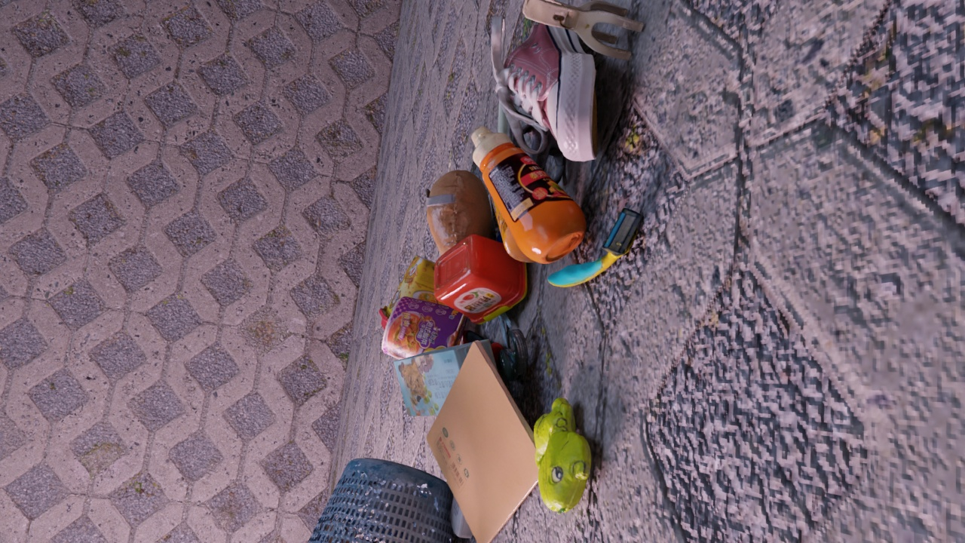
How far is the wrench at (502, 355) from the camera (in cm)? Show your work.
Edge pixels: (463, 342), (526, 342)
Actual size parallel to the image plane ≈ 7.5 cm
Apparent size = 526 − 463 = 63 px
Focal length ≈ 690 px
Depth = focal length × actual size / apparent size = 690 × 7.5 / 63 = 82.1 cm
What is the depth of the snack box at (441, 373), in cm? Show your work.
Edge pixels: (399, 387), (494, 362)
Actual size parallel to the image plane ≈ 11.7 cm
Apparent size = √((494 − 399)² + (387 − 362)²) = 98 px
Depth = focal length × actual size / apparent size = 690 × 11.7 / 98 = 82.4 cm
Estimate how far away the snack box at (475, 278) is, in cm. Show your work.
Edge pixels: (433, 280), (527, 280)
Actual size parallel to the image plane ≈ 10.5 cm
Apparent size = 527 − 433 = 94 px
Depth = focal length × actual size / apparent size = 690 × 10.5 / 94 = 77.1 cm
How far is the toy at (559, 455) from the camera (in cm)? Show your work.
Edge pixels: (556, 398), (569, 510)
Actual size parallel to the image plane ≈ 9.3 cm
Apparent size = √((569 − 556)² + (510 − 398)²) = 113 px
Depth = focal length × actual size / apparent size = 690 × 9.3 / 113 = 56.8 cm
